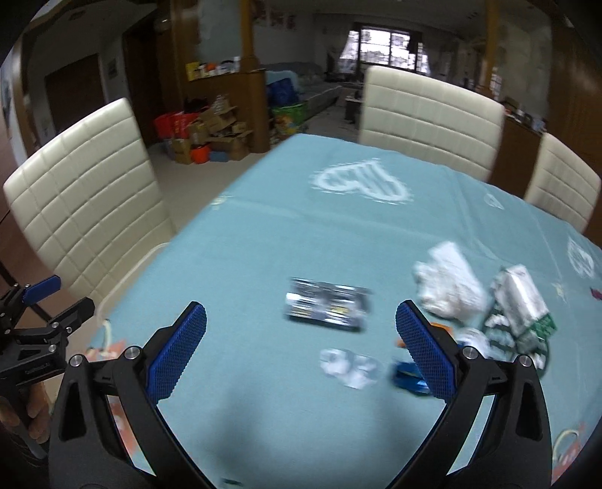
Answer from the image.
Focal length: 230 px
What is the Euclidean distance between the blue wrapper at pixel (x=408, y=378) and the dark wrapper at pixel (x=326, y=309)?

Approximately 10.1 centimeters.

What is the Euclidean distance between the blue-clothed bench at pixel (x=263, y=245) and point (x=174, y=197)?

Approximately 181.1 centimeters.

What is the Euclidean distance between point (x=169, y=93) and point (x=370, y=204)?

Approximately 275.6 centimeters.

